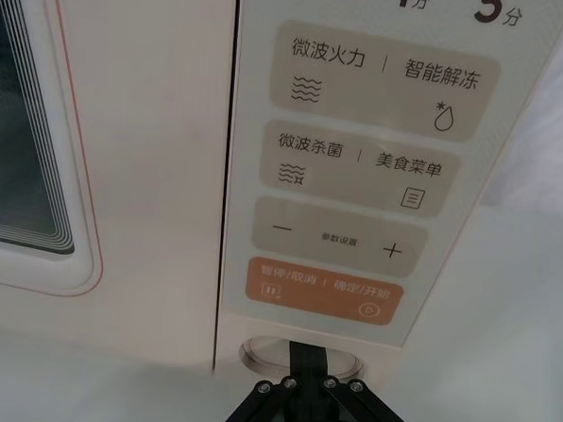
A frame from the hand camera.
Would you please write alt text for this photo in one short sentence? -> A close-up, tilted view of a pale microwave's control panel with Chinese labels, with a dark gripper at the bottom edge.
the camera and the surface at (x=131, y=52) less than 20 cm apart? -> yes
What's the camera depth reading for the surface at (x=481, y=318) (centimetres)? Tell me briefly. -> From where the picture was taken, the surface at (x=481, y=318) is about 26.7 cm away.
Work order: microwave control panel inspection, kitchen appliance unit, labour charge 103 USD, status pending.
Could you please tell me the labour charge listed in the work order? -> The labour charge listed is 103 USD.
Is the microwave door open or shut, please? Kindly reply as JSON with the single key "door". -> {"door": "shut"}
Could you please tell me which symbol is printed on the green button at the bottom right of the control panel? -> A play symbol, but the button is orange.
